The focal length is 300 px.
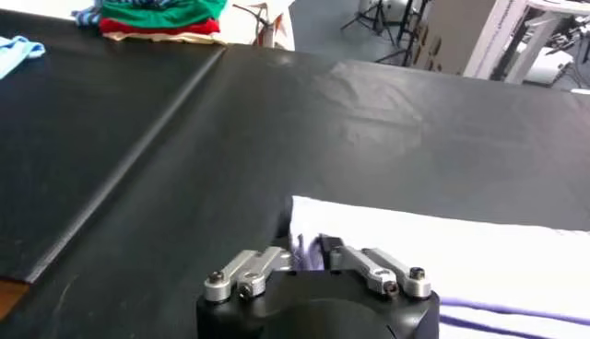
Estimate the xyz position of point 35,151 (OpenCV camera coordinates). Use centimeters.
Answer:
(-29.2, -2.1, 33.6)

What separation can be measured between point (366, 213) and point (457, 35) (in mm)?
1382

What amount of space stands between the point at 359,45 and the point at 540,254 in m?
2.85

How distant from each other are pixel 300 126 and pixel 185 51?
0.992 feet

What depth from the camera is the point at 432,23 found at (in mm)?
1604

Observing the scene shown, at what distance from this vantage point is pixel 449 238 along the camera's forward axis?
0.926 ft

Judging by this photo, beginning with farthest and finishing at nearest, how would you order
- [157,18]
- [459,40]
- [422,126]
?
[459,40] → [157,18] → [422,126]

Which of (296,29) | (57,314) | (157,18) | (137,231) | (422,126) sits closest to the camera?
(57,314)

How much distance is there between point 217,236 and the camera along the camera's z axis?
276 mm

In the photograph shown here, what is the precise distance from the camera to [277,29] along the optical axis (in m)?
1.11

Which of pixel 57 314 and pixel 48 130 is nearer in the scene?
pixel 57 314

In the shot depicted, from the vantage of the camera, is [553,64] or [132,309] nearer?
[132,309]

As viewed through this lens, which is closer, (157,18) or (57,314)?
(57,314)

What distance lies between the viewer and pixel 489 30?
113.1 cm

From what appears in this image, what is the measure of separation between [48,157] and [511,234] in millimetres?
488

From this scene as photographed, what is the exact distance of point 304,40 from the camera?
279.5cm

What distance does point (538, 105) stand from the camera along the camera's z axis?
0.52m

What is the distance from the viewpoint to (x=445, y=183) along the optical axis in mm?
356

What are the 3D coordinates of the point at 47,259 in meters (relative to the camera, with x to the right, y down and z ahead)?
(-0.202, 0.072, 0.245)

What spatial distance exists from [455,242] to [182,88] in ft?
1.37

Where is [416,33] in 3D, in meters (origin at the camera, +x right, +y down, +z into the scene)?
(0.791, -0.897, 1.970)

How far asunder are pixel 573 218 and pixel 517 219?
0.227 ft

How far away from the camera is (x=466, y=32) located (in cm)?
126.0
